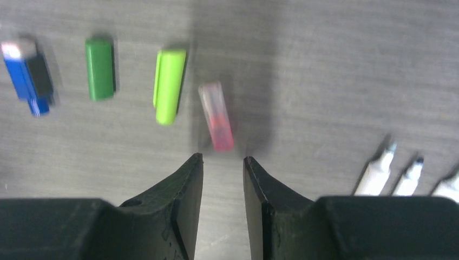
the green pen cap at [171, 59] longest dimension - 41 millimeters
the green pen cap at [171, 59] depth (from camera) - 112 millimeters
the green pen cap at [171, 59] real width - 14 millimeters
